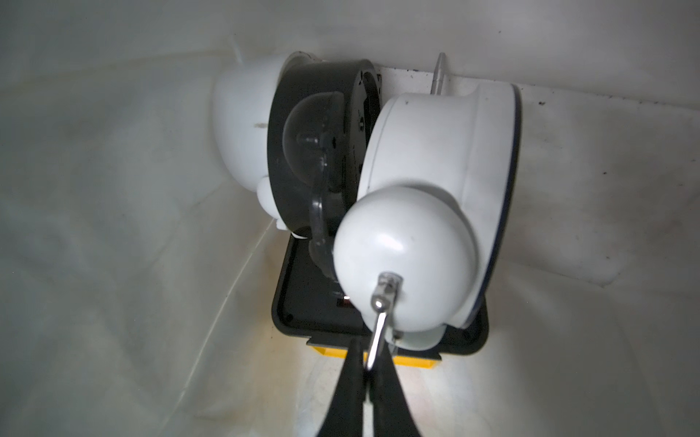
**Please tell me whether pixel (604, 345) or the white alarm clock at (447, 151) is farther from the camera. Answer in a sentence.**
Pixel (604, 345) is deeper.

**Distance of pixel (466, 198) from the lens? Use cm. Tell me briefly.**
Estimated at 8.9 centimetres.

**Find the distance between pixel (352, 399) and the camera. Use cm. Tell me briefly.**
6.9 centimetres from the camera.

